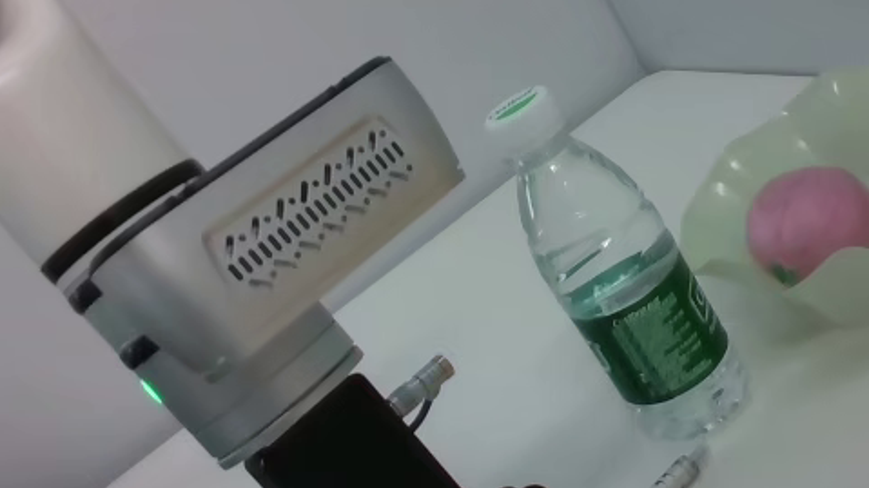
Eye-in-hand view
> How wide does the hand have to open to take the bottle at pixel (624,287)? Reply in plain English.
It's about 60 millimeters across.
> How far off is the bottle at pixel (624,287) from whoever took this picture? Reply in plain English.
Roughly 484 millimeters from the viewpoint.
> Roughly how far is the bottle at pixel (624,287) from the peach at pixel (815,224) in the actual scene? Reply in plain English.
Approximately 109 millimeters.
